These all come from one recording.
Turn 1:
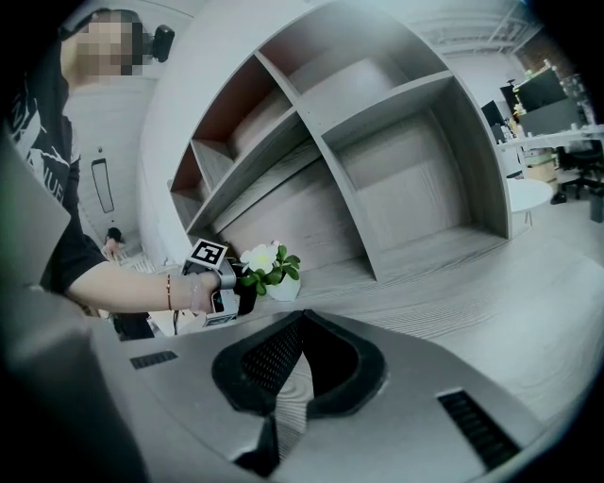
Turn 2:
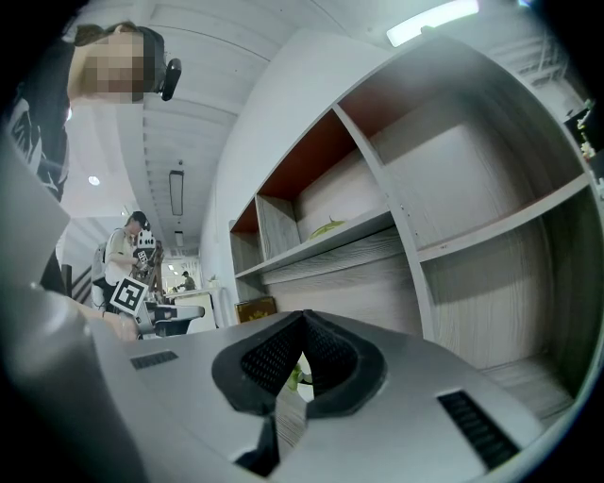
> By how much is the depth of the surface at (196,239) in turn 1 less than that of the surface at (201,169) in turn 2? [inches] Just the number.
52.5
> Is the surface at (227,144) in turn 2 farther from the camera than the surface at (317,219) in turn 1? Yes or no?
Yes.
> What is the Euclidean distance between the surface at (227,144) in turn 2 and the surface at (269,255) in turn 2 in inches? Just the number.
69.6
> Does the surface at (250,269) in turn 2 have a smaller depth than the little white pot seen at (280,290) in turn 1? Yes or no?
No.
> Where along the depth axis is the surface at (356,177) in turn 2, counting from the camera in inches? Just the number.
12.3
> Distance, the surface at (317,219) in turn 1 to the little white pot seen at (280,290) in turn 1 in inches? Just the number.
8.1
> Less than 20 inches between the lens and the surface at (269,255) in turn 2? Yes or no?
Yes.
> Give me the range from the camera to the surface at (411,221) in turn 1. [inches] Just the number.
11.1
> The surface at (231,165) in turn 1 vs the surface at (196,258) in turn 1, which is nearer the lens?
surface at (196,258) in turn 1
